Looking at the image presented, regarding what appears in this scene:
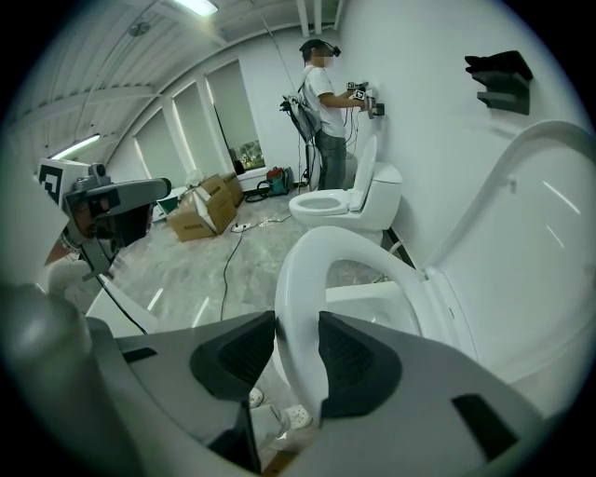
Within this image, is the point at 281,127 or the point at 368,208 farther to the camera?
the point at 281,127

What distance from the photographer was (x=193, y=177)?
1372mm

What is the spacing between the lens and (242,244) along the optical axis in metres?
1.432

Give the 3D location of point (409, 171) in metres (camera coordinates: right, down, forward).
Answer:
(0.746, -0.463, 0.748)

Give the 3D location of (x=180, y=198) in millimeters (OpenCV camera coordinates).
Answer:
(-1416, -500, 1361)

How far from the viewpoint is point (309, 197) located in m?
1.075

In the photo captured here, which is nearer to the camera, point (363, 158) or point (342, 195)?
point (363, 158)

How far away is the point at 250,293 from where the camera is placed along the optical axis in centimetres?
96.8

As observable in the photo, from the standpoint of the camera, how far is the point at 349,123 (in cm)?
165.0

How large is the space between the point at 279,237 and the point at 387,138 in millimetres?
1358

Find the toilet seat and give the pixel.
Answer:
(312,257)

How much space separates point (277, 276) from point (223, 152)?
104.30 inches

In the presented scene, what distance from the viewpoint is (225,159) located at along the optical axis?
7.690ft

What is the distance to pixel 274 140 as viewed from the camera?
79.32 inches

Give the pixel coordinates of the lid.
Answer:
(521, 234)

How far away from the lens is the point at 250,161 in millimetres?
2519

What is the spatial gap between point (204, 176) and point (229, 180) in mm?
668

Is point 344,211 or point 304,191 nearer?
point 344,211

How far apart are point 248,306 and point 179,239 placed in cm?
189.0
